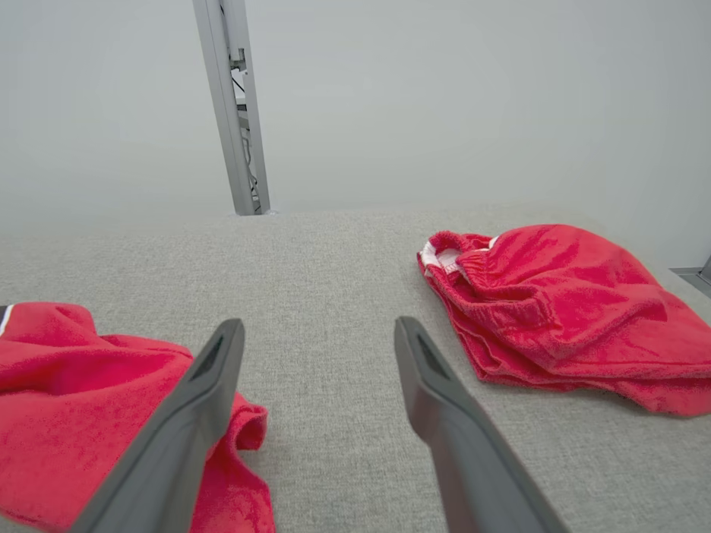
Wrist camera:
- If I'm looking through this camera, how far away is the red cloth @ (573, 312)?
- Approx. 0.206 meters
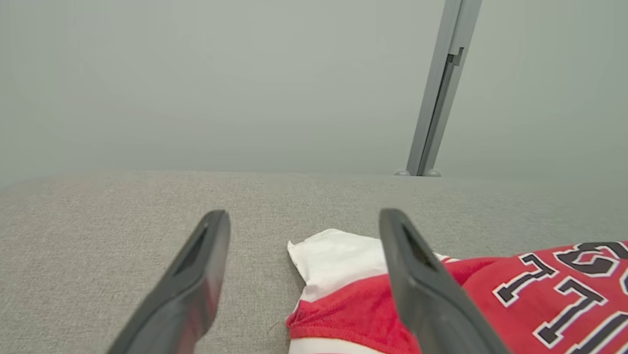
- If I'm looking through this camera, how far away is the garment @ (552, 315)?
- Approx. 0.228 meters
